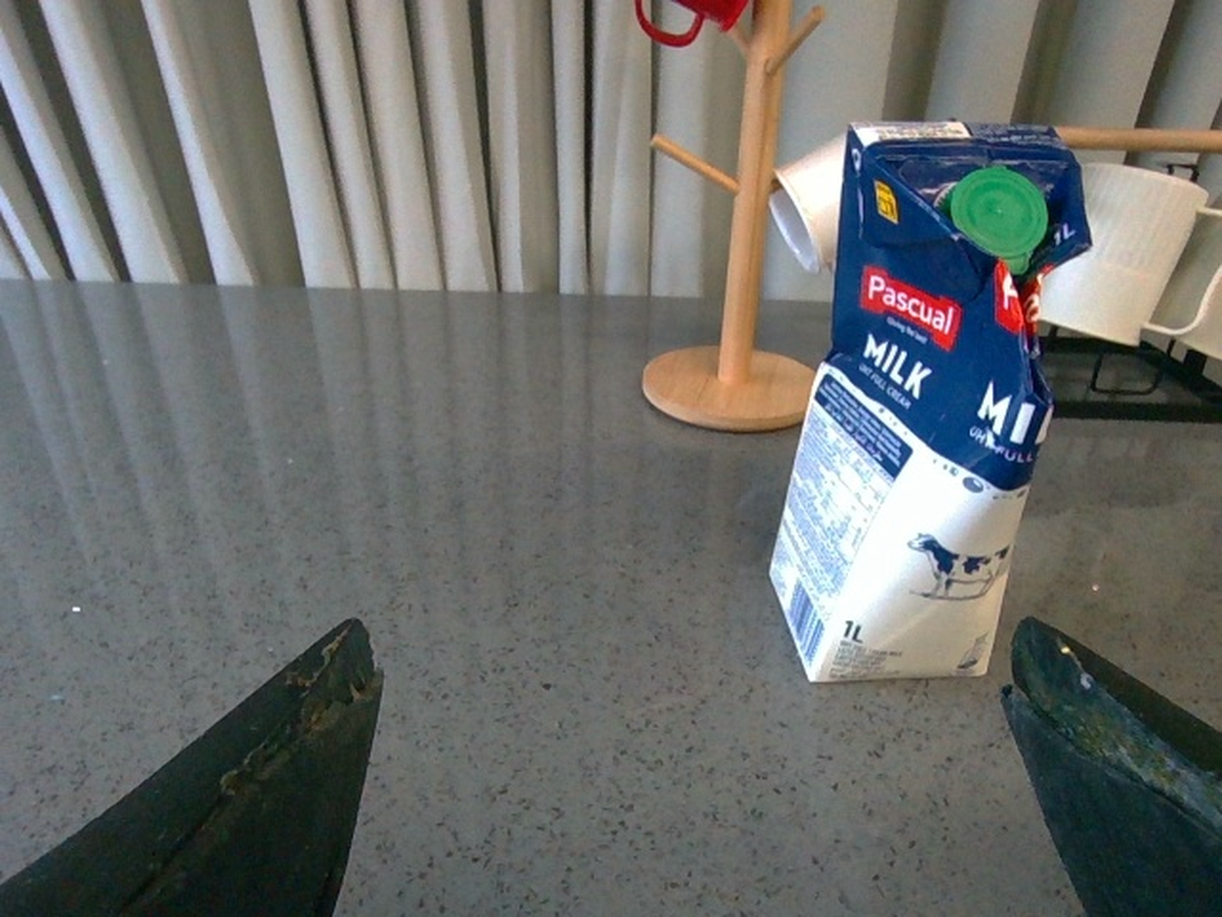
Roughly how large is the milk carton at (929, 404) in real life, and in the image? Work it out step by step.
Real span ~ 19.9 cm
Endpoints: (881, 676), (979, 127)
Apparent span = sqrt((979 - 881)**2 + (676 - 127)**2) = 558 px
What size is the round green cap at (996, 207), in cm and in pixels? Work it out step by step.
Real span ~ 3.0 cm
Endpoints: (962, 180), (1040, 241)
Apparent span = sqrt((1040 - 962)**2 + (241 - 180)**2) = 99 px
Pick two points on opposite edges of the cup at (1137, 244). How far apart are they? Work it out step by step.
Real span ~ 9.9 cm
Endpoints: (1111, 341), (1157, 171)
Apparent span = sqrt((1157 - 1111)**2 + (341 - 171)**2) = 176 px
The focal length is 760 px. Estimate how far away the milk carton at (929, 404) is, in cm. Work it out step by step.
Depth = focal length * real span / apparent span = 760 * 19.9 / 558 = 27.1 cm
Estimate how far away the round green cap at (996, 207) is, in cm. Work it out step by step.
Depth = focal length * real span / apparent span = 760 * 3.0 / 99 = 23.0 cm
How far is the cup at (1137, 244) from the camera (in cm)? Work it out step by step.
Depth = focal length * real span / apparent span = 760 * 9.9 / 176 = 42.8 cm
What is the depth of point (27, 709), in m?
0.28
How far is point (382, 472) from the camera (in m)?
0.44
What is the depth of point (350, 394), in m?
0.53
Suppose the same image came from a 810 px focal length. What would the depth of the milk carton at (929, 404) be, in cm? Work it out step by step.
Depth = focal length * real span / apparent span = 810 * 19.9 / 558 = 28.9 cm
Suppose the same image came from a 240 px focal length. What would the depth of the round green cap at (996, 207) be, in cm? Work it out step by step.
Depth = focal length * real span / apparent span = 240 * 3.0 / 99 = 7.3 cm
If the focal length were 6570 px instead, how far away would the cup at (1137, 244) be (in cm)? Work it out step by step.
Depth = focal length * real span / apparent span = 6570 * 9.9 / 176 = 369.6 cm
